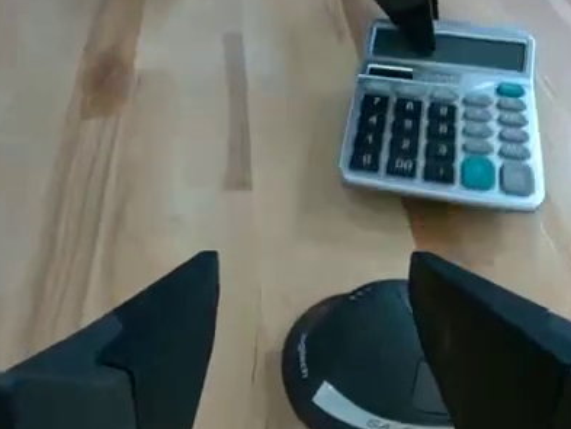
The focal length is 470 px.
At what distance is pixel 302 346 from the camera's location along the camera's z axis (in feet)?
0.732

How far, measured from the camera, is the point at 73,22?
43.1 cm

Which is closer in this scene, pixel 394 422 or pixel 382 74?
pixel 394 422

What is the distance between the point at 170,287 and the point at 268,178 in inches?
9.20

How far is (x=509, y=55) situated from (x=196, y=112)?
0.747ft

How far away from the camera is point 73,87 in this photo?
376 millimetres

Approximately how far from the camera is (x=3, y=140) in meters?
0.345

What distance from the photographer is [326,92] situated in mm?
361

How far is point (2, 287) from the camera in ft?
0.904

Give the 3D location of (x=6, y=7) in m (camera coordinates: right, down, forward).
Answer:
(-0.274, -0.202, 0.450)

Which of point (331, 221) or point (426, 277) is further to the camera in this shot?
point (331, 221)

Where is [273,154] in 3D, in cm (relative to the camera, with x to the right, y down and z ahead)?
(-0.8, -4.1, 32.7)

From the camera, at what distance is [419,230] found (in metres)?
0.287

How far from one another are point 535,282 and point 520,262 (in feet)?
0.045

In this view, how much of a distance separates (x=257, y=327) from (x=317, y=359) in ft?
0.165

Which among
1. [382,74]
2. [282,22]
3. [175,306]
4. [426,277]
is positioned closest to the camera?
[175,306]

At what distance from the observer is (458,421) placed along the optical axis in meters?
0.087

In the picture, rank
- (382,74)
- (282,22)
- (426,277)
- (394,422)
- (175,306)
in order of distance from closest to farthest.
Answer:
1. (175,306)
2. (426,277)
3. (394,422)
4. (382,74)
5. (282,22)

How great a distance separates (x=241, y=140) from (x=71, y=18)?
0.238 meters

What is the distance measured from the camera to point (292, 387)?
0.223 meters

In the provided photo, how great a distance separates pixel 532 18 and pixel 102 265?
40.3 centimetres

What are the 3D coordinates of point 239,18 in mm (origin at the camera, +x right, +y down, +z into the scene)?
(-42, -179, 423)

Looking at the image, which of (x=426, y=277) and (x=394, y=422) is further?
(x=394, y=422)
